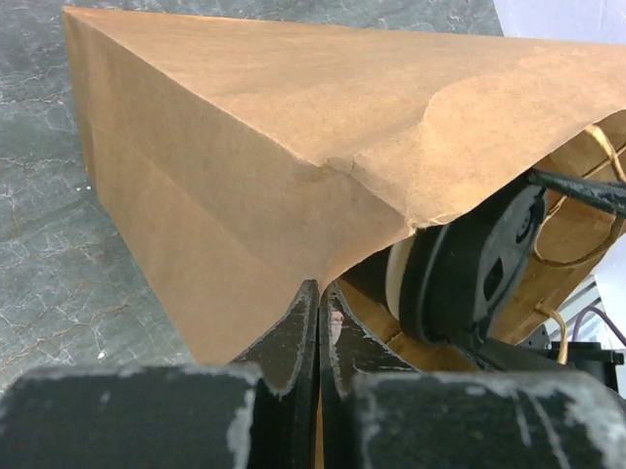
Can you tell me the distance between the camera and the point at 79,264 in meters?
0.331

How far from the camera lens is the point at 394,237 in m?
0.111

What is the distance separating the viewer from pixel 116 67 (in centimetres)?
22.7

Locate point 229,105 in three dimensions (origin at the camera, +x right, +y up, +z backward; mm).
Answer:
(-32, 49, -161)

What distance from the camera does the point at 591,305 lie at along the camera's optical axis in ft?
2.371

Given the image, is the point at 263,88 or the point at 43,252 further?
the point at 43,252

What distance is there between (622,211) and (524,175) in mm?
34

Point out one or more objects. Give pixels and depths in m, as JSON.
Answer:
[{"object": "brown paper bag", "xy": [275, 127], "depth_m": 0.146}]

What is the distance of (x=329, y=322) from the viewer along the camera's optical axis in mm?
103

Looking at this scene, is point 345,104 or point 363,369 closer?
point 363,369

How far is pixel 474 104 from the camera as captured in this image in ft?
0.494

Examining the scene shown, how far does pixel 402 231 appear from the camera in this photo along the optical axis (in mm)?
109

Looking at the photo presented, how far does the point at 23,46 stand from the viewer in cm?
33.7

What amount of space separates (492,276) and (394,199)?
7.2cm

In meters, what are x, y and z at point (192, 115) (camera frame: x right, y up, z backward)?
(-0.050, 0.049, -0.177)

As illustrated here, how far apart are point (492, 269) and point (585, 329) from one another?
69.1 cm

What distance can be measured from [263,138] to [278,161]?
11 mm

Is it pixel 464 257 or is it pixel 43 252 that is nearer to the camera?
pixel 464 257
